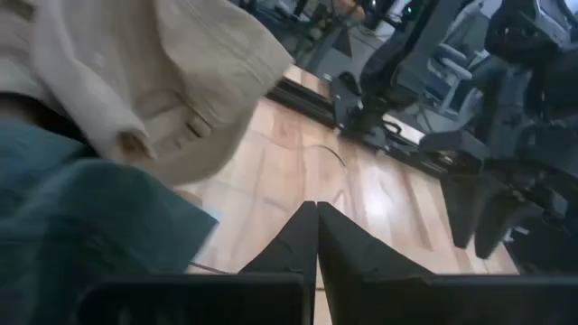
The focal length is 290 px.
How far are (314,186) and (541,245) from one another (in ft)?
2.419

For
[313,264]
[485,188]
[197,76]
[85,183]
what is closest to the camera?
[313,264]

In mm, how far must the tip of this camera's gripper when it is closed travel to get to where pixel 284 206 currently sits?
282

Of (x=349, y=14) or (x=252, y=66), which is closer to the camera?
(x=252, y=66)

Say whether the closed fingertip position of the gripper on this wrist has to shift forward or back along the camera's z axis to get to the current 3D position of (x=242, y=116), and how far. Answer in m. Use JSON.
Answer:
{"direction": "forward", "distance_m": 0.151}

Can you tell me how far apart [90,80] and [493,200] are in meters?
0.348

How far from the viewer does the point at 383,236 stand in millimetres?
443

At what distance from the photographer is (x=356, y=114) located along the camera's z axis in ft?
1.907

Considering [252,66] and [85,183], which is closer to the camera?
[85,183]

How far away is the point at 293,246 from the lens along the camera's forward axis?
70 mm

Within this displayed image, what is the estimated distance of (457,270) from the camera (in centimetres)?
47.5

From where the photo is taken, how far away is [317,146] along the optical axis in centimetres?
51.5

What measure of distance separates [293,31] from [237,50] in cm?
236.8

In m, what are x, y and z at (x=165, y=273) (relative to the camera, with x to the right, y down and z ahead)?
(-0.051, 0.044, 0.119)

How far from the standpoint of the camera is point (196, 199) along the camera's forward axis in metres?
0.330

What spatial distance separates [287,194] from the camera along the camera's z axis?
405 millimetres

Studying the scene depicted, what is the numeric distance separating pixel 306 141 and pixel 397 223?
20.5 centimetres

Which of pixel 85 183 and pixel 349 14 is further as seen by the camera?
pixel 349 14

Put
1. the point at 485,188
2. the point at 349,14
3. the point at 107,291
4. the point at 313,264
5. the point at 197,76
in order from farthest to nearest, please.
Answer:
the point at 349,14 > the point at 485,188 > the point at 197,76 > the point at 313,264 > the point at 107,291

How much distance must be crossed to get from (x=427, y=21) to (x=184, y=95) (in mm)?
410

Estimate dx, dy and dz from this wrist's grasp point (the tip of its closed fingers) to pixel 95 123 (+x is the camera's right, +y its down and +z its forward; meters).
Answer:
(-0.095, -0.037, 0.016)

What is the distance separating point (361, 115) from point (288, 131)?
164 millimetres

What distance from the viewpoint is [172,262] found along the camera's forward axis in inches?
4.81

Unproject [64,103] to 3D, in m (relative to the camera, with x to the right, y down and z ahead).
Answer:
(-0.101, -0.028, 0.130)

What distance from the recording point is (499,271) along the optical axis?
53.2 cm

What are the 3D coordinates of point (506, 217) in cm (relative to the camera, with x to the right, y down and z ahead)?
(22.4, 5.4, 30.1)

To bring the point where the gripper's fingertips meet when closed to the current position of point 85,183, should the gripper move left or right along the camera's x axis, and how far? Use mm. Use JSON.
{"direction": "left", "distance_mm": 90}
